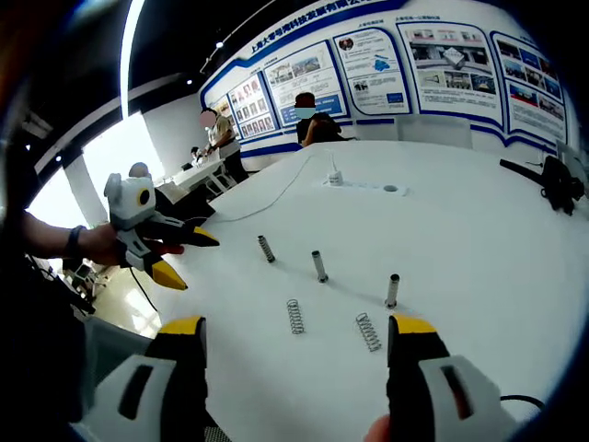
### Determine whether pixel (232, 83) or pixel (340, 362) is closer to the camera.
Pixel (340, 362).

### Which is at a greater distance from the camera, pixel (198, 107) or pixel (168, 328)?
Pixel (198, 107).

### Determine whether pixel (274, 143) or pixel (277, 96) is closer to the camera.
Pixel (277, 96).

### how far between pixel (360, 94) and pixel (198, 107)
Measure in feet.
13.6ft.

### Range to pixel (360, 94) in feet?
5.6ft.

